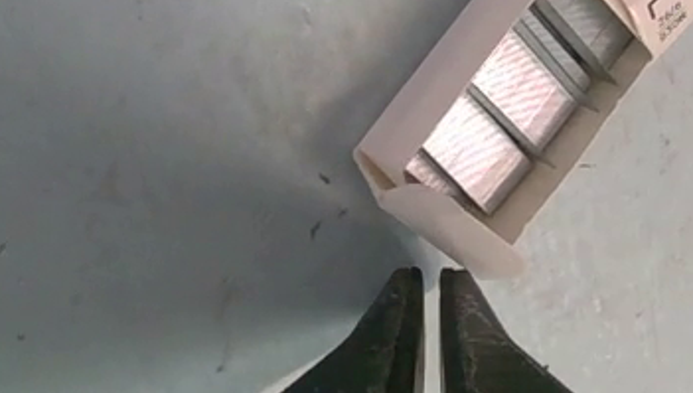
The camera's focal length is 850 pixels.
Q1. how far is the spot at pixel (464, 22) from the spot at pixel (76, 36) in real life
[A] 9.8 cm
[B] 5.8 cm
A1. B

Q2. What's the distance from my viewpoint to the spot at pixel (403, 366)?
[A] 9.7 cm
[B] 4.6 cm
A2. A

Q3. Tell me the distance between the camera and the spot at pixel (662, 307).
[A] 13.4 cm
[B] 19.1 cm
A3. B

Q4. how far is it the spot at pixel (662, 133) to the spot at pixel (370, 200)
[A] 3.0 cm
[B] 7.0 cm
[C] 4.6 cm
A4. B

Q5. Estimate the distance that separates the spot at pixel (662, 307) and the spot at pixel (403, 366).
[A] 5.7 cm
[B] 11.6 cm
A5. B

Q6. Depth to the spot at pixel (370, 200), please.
[A] 24.7 cm
[B] 14.3 cm
A6. B

Q7. Tell me if the spot at pixel (662, 133) is beyond 10 cm from the camera.
[A] No
[B] Yes
A7. B

Q8. Depth estimate for the spot at pixel (342, 52), please.
[A] 49.4 cm
[B] 20.4 cm
[C] 31.7 cm
[D] 13.1 cm
A8. D

